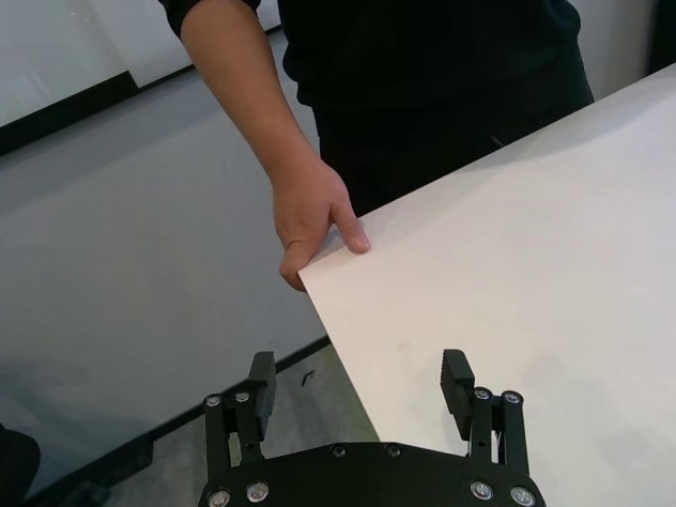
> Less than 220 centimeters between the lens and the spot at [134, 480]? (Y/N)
Y.
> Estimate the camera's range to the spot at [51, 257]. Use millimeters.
1235 millimeters.
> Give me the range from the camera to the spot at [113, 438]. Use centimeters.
158.8 centimeters.
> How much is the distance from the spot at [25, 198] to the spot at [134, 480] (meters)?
1.038 meters.
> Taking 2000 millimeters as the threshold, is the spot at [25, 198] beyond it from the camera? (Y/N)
N.
